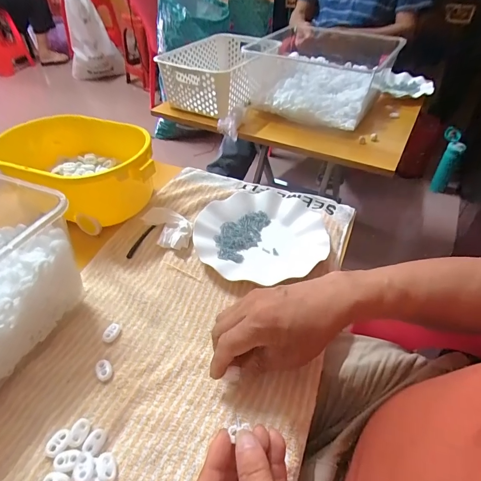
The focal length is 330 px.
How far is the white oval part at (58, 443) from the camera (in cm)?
28.8
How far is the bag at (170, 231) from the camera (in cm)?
46.7
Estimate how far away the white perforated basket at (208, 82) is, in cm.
85.0
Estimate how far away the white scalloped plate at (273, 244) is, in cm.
47.6
